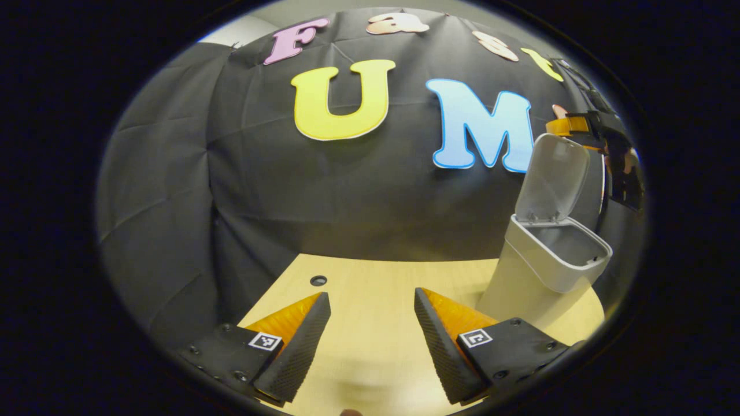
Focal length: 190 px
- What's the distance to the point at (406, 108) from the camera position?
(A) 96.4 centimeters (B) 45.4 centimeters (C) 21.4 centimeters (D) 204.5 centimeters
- (B)
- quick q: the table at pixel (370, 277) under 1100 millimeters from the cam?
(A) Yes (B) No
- (A)
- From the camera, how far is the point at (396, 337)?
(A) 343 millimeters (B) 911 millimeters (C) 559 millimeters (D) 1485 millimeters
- (A)
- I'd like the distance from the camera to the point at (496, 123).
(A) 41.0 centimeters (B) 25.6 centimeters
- (A)
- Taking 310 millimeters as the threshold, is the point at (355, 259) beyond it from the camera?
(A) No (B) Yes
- (B)
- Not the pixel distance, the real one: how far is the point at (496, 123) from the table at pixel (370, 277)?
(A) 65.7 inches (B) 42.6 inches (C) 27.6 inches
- (C)
